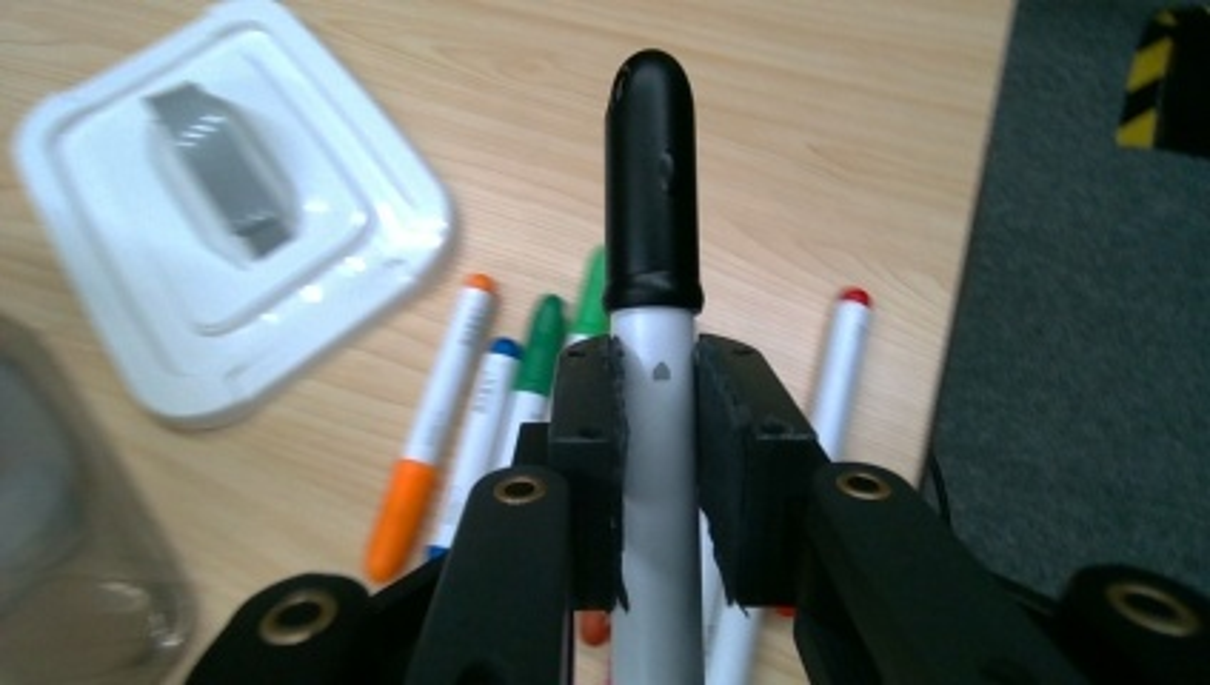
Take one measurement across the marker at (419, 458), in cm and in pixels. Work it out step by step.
Actual size ≈ 13.3 cm
Edge pixels: (377, 581), (484, 277)
Size in pixels = √((484 - 377)² + (581 - 277)²) = 322 px
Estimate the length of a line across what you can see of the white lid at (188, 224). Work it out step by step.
Actual size ≈ 17.0 cm
Edge pixels: (84, 302), (363, 94)
Size in pixels = √((363 - 84)² + (302 - 94)²) = 348 px
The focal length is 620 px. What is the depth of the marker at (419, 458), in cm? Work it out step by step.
Depth = focal length × actual size / size in pixels = 620 × 13.3 / 322 = 25.6 cm
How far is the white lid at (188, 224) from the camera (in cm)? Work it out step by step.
Depth = focal length × actual size / size in pixels = 620 × 17.0 / 348 = 30.3 cm
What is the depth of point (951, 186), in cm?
29.7
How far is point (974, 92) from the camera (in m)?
0.317
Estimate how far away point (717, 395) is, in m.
0.088
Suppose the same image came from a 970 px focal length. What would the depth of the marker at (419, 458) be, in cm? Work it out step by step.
Depth = focal length × actual size / size in pixels = 970 × 13.3 / 322 = 40.1 cm
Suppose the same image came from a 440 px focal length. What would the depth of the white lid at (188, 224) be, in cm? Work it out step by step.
Depth = focal length × actual size / size in pixels = 440 × 17.0 / 348 = 21.5 cm
